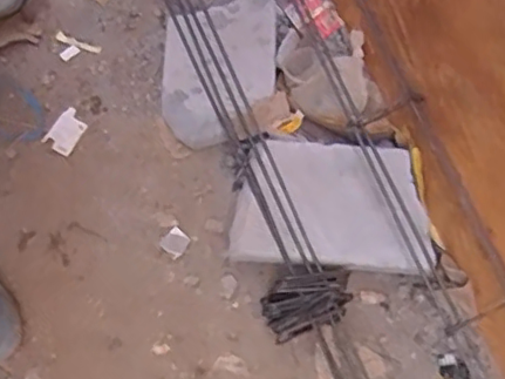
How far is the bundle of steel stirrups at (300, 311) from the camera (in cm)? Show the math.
Edges: (262, 314), (348, 276)
True size ≈ 15.1 cm
Size in the image = √((348 − 262)² + (314 − 276)²) = 94 px
Focal length ≈ 690 px
Distance = focal length × true size ÷ size in the image = 690 × 15.1 ÷ 94 = 110.8 cm
